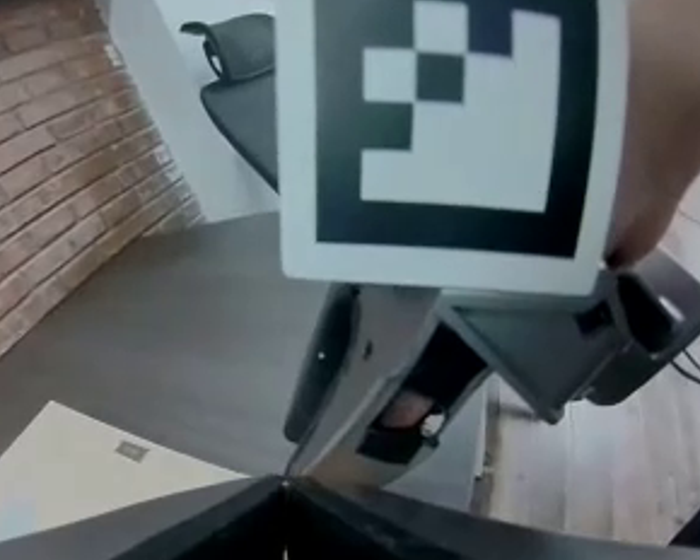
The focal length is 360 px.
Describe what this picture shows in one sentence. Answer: A hand-held device with a square black-and-white marker on it is seen close up over a grey surface, with a brick wall, a dark chair and a wooden floor in the background.
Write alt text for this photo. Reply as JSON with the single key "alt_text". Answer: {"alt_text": "Close-up of a black-and-white square marker on a device held above a grey table, with a pale sheet at the lower left"}
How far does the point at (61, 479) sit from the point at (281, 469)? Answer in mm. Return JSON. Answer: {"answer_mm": 168}
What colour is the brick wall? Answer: Reddish brown
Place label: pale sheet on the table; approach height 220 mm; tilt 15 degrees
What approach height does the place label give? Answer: 220 mm
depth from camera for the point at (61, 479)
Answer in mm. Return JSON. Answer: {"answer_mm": 190}
